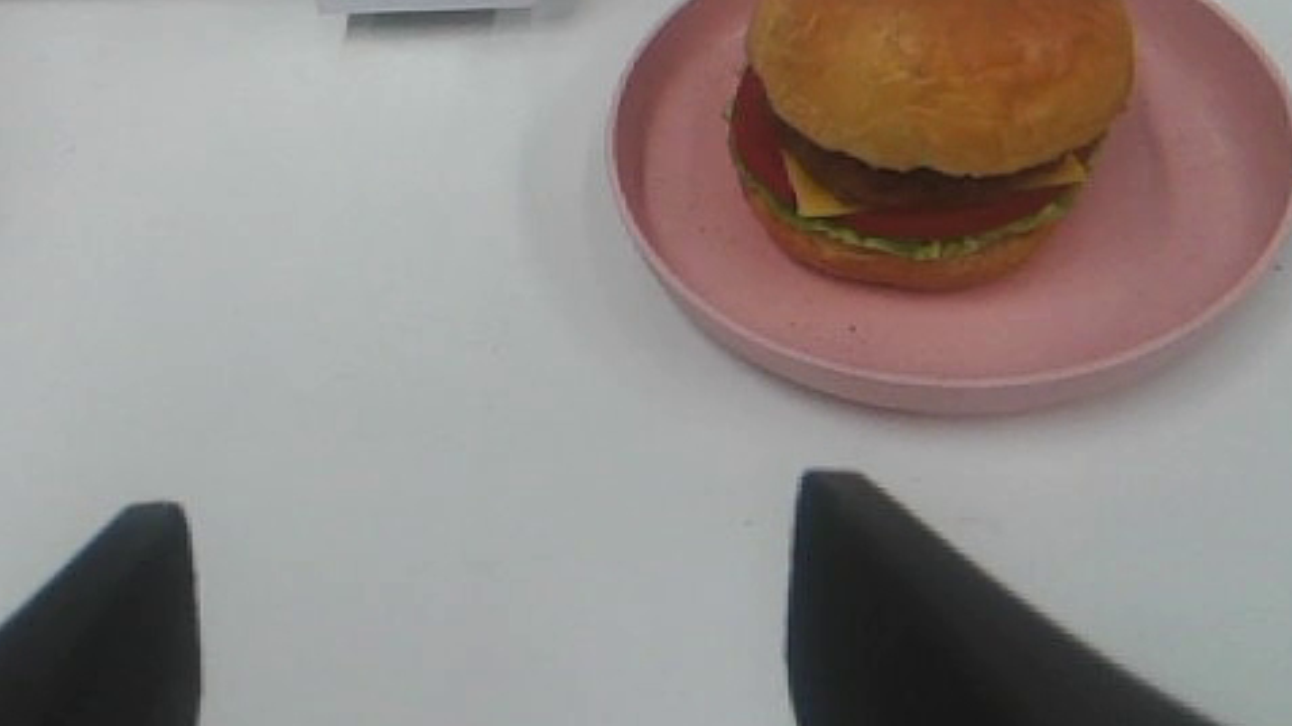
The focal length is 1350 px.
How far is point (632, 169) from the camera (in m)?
0.455
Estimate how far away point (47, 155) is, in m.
0.532
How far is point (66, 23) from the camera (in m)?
0.584
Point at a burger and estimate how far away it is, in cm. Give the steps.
Position in the image: (938, 77)
Endpoints: (753, 10), (1087, 173)
Span in pixels = sqrt((1087 - 753)^2 + (173 - 10)^2) = 372 px
Physical span ≈ 10.4 cm
Depth = focal length * physical span / span in pixels = 1350 * 10.4 / 372 = 37.7 cm
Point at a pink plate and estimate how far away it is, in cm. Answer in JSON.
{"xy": [1185, 212], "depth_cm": 41.8}
